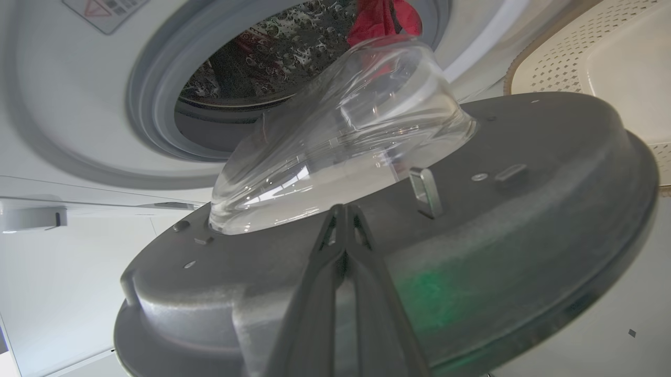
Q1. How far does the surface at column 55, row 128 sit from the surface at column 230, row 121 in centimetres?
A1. 19.5

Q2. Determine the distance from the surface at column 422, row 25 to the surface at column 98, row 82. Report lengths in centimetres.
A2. 29.0

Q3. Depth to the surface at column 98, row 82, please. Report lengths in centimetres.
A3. 18.3

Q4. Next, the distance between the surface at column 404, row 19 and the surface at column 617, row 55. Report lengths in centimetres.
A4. 34.4

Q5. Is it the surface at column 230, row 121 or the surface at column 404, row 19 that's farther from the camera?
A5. surface at column 230, row 121

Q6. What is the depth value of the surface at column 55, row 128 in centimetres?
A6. 21.0

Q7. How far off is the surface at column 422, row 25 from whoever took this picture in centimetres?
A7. 26.1

